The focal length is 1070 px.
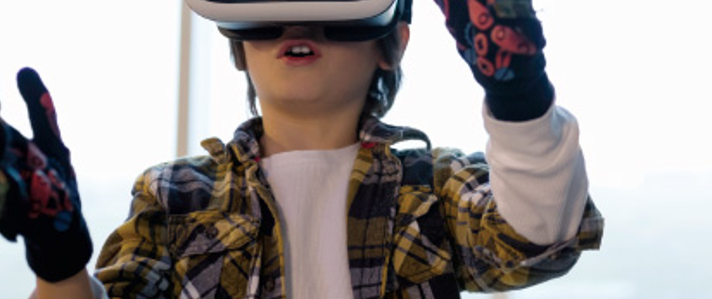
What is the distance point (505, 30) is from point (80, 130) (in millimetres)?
1496

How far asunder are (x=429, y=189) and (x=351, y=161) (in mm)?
76

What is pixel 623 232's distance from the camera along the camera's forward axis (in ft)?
6.14

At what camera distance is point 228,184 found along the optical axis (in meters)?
0.82

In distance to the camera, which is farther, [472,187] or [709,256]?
[709,256]

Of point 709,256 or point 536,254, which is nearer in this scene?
point 536,254

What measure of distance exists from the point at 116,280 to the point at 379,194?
0.20m

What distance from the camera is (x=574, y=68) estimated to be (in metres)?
1.86

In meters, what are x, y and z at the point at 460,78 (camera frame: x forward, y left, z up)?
(1.86, -0.18, 0.12)

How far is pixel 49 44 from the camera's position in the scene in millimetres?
2042

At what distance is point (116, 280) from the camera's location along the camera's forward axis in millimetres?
757

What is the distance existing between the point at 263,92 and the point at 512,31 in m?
0.29

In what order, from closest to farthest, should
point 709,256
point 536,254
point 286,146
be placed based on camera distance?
point 536,254 → point 286,146 → point 709,256

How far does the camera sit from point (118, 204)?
1998 mm

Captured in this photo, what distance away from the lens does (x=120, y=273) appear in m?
0.76

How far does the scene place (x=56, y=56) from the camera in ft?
6.68

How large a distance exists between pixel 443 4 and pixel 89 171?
1.43m

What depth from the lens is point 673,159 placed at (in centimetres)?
186

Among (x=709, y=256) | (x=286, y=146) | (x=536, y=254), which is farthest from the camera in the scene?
(x=709, y=256)

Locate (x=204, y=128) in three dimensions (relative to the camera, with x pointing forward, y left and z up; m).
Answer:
(1.97, 0.28, 0.04)

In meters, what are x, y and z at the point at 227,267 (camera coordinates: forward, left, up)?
(0.78, 0.09, -0.09)

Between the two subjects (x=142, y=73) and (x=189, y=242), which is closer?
(x=189, y=242)

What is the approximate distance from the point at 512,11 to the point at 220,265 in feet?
1.00
